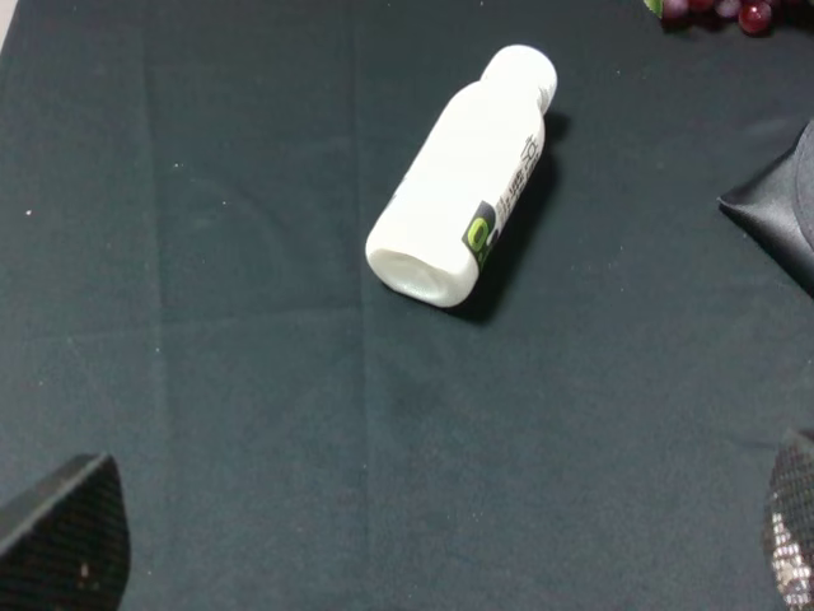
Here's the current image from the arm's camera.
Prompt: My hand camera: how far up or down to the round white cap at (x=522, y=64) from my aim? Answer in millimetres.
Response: Up 34 mm.

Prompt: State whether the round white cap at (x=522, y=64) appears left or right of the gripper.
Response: Right.

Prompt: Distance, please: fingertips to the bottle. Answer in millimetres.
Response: 251 mm.

